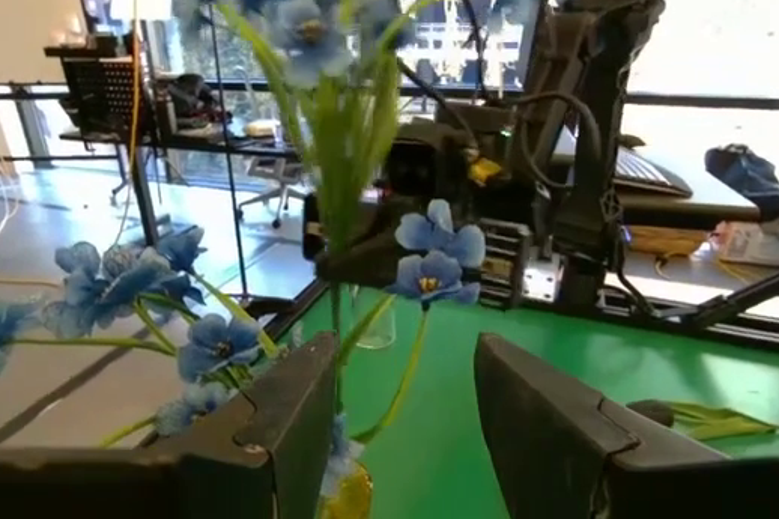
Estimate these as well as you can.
Q: Which lateral direction increases the gripper's distance from the vase at [346, 509]?
A: right
Q: After a forward step of 62 centimeters, would the gripper's fingertips sit beyond the blue flower stem at [382, 421]? (yes/no)
A: yes
Q: Thinking about the vase at [346, 509], would the blue flower stem at [382, 421] need to go farther away from the camera or closer to the camera to end up in the same spot?
A: closer
